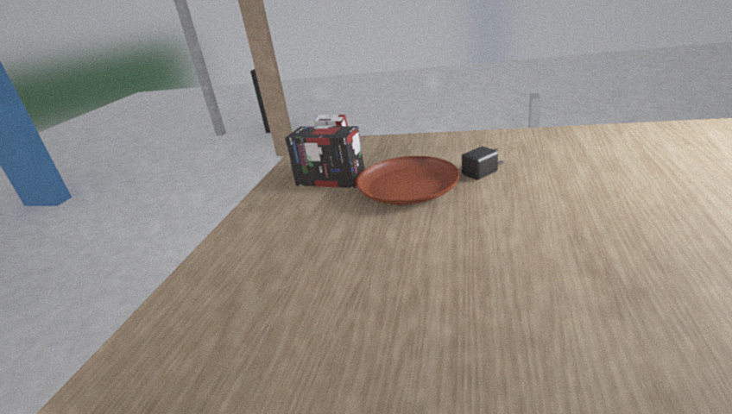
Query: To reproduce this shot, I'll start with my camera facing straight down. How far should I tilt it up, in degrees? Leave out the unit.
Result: 61
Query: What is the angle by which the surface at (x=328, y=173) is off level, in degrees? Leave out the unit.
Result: 90
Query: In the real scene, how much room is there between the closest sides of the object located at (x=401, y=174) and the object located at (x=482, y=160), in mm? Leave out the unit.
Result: 11
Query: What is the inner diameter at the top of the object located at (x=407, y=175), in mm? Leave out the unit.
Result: 157
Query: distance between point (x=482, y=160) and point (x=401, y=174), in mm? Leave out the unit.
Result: 135
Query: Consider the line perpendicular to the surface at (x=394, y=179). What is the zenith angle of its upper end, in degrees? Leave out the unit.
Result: 0
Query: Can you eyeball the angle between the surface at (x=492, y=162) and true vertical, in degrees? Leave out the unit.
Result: 0
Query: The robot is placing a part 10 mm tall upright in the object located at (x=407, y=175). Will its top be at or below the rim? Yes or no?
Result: yes
